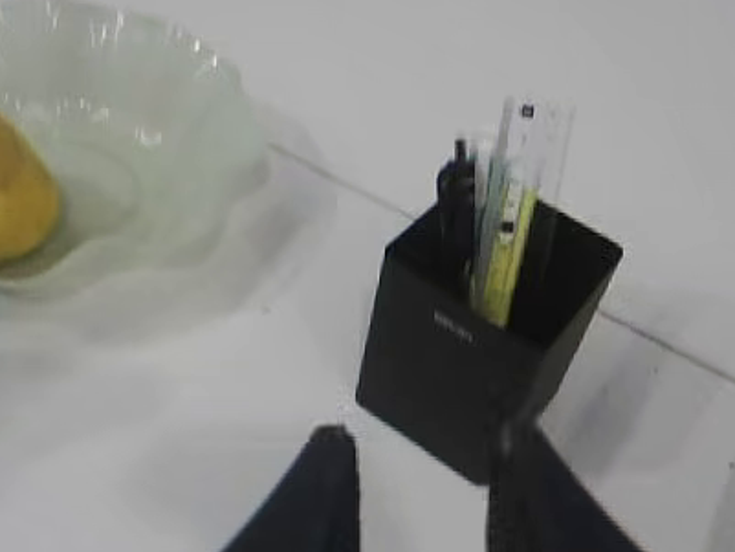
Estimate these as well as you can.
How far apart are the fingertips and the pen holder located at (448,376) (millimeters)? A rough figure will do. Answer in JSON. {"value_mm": 245}
